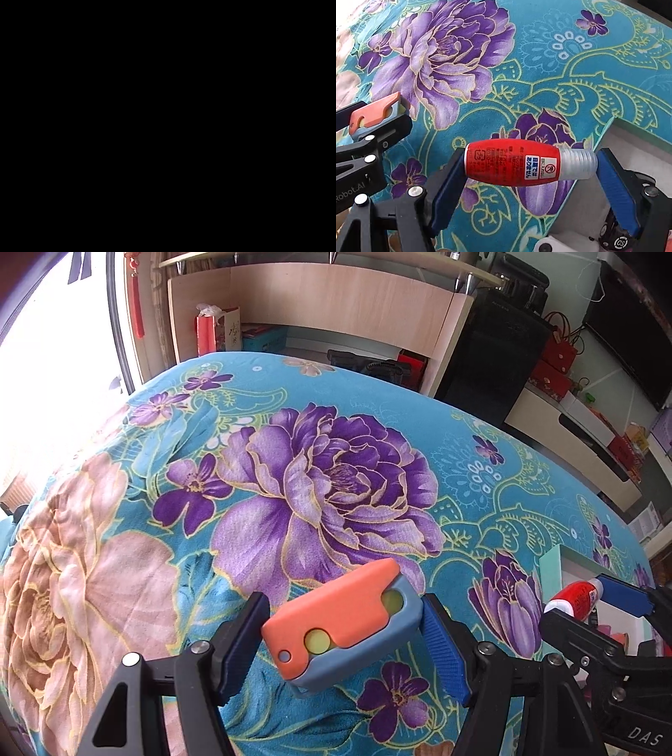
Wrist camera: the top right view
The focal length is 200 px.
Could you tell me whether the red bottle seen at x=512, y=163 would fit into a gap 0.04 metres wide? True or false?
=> true
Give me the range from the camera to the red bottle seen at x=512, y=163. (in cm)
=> 10.3 centimetres
